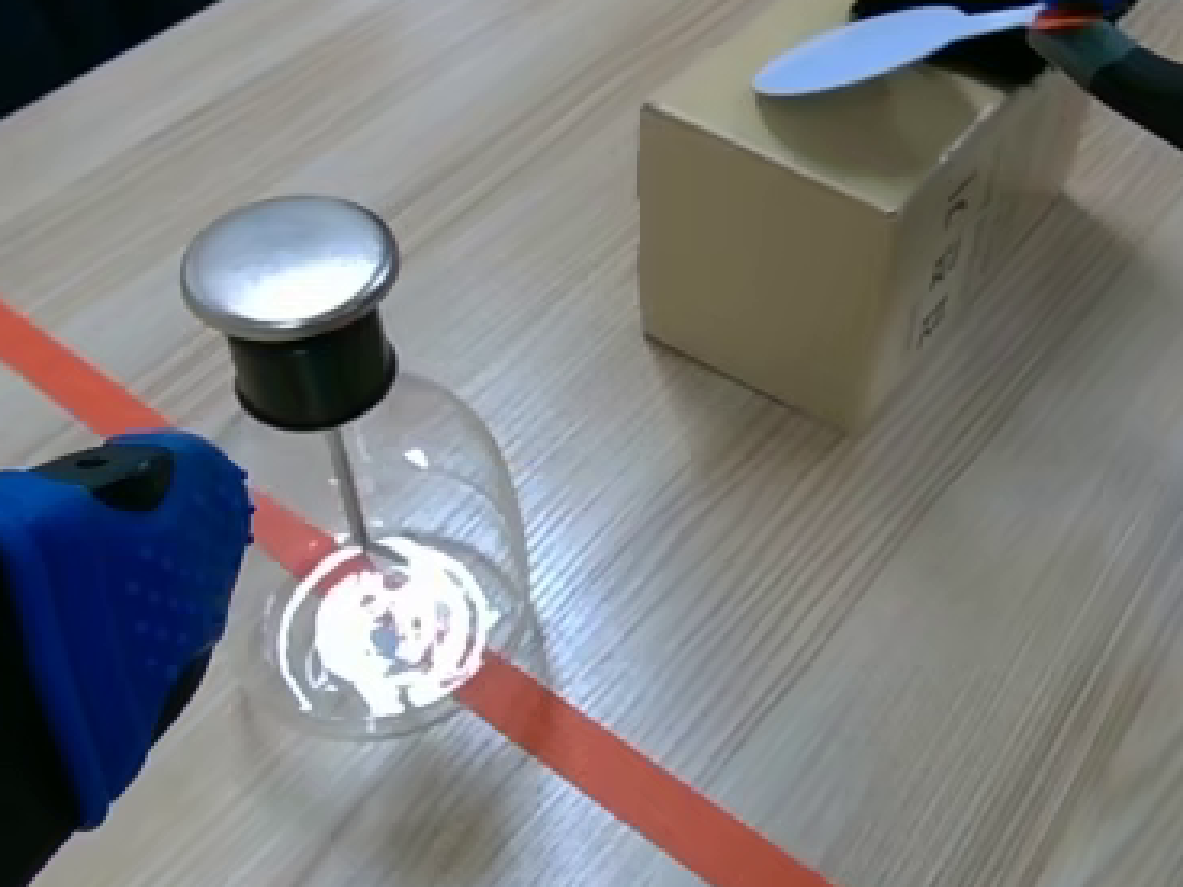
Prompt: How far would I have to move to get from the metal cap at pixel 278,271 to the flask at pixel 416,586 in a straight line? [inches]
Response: 3.9 inches.

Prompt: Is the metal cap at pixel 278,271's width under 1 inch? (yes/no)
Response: No.

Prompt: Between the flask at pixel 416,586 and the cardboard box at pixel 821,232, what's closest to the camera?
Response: The flask.

